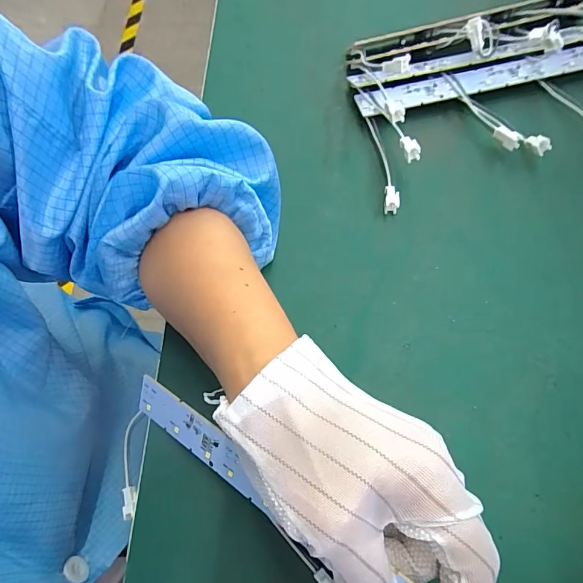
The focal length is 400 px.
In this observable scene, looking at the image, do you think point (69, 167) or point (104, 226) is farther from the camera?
point (69, 167)

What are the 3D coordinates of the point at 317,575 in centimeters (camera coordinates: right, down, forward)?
(1.3, 14.1, 17.8)

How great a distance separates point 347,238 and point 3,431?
0.236 meters

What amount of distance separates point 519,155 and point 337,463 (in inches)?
10.67

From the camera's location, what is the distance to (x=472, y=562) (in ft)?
0.425

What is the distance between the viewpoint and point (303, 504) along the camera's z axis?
0.127 m

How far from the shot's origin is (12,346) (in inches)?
9.51

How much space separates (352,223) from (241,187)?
95 mm

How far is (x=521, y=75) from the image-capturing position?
0.334 m

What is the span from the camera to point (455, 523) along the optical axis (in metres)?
0.132

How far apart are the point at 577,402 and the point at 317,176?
0.222 metres

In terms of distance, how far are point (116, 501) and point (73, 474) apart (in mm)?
76

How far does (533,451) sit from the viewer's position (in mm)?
209

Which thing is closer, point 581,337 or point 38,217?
point 38,217

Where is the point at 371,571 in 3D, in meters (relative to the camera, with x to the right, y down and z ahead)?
(0.030, 0.102, 0.131)

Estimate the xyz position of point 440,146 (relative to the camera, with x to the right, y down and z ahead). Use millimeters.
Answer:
(109, -100, 316)

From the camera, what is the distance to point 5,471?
0.208 meters

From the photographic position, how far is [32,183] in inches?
8.21

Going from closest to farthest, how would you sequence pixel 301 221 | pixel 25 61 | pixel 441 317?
1. pixel 25 61
2. pixel 441 317
3. pixel 301 221

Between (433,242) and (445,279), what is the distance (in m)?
0.029

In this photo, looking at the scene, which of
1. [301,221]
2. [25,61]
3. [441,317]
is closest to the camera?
[25,61]

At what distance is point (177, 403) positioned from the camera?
21.2 cm
